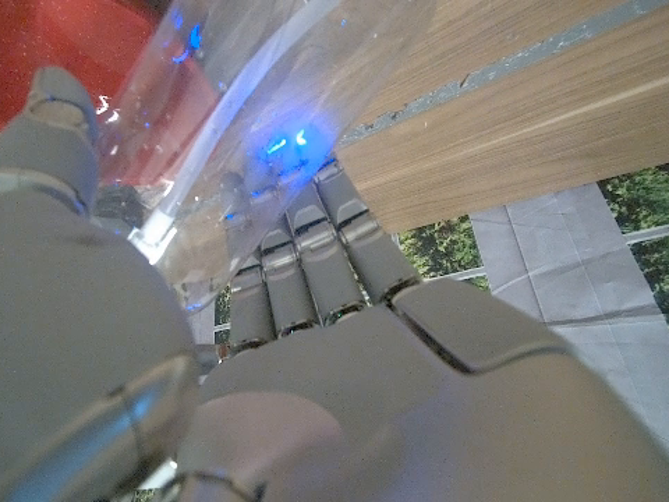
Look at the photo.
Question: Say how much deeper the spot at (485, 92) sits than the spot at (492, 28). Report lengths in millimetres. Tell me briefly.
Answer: Looks like 55 mm.

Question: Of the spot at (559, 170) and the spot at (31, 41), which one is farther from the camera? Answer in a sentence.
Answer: The spot at (559, 170) is further.

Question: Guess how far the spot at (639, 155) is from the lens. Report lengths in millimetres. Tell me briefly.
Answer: About 434 mm.

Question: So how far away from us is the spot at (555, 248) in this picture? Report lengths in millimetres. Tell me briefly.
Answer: Maybe 475 mm.

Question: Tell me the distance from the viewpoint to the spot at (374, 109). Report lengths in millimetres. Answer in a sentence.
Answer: The camera is 307 mm from the spot at (374, 109).

